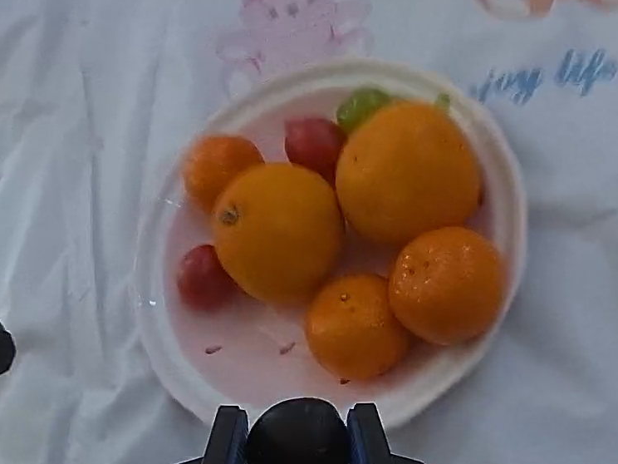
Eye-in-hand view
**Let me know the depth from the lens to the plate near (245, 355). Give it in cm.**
The plate near (245, 355) sits about 24.9 centimetres away.

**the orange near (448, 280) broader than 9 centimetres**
No.

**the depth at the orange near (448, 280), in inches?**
Depth: 6.7 inches.

